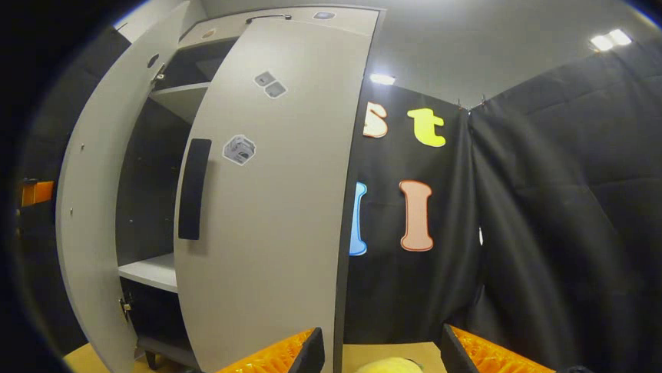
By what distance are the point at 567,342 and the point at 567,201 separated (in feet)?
1.76

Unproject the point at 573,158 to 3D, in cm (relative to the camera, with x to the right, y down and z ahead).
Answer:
(77.9, -15.9, 51.6)

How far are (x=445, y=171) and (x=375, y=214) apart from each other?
40.7cm

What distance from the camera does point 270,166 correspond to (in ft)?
1.12

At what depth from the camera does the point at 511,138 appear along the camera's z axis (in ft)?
2.69

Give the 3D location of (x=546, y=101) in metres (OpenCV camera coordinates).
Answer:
(0.814, -0.455, 0.650)

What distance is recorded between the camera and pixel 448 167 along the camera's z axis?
3.269 feet

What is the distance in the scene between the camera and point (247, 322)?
30.1cm

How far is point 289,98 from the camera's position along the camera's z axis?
14.24 inches

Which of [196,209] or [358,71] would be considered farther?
[358,71]

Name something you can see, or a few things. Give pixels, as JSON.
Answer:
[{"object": "white shelf", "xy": [153, 271]}]

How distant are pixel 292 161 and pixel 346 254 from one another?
174 mm

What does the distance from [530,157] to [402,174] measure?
1.737 feet

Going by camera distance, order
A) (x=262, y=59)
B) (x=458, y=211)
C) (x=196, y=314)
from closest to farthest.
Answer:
1. (x=196, y=314)
2. (x=262, y=59)
3. (x=458, y=211)

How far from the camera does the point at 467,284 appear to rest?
80.0cm

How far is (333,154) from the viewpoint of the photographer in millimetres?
367

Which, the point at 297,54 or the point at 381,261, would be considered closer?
the point at 297,54

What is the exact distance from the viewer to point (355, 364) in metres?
0.56
